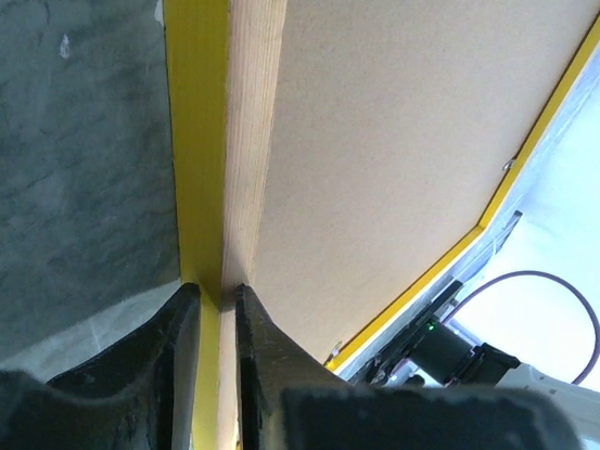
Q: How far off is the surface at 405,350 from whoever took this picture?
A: 609 millimeters
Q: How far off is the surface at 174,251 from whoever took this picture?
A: 141 millimeters
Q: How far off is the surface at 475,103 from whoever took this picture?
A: 261 millimeters
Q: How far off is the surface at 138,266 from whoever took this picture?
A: 131 millimeters
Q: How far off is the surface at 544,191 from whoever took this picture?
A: 750 millimeters
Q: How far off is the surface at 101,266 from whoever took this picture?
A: 120 millimeters
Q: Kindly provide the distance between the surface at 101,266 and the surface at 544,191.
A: 755 millimeters
